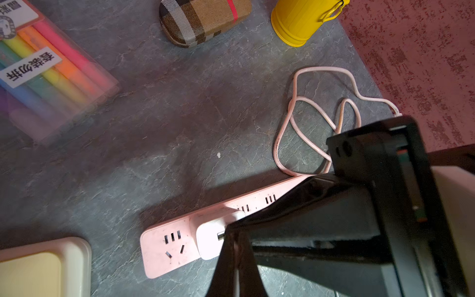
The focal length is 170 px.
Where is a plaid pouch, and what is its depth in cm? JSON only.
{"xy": [193, 21], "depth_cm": 23.4}
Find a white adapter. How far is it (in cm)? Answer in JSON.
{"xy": [211, 223], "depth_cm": 13.8}
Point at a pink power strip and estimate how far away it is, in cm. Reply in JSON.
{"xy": [169, 246], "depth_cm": 17.4}
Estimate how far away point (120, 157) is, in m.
0.199
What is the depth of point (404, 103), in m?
0.465
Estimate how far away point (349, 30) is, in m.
0.487
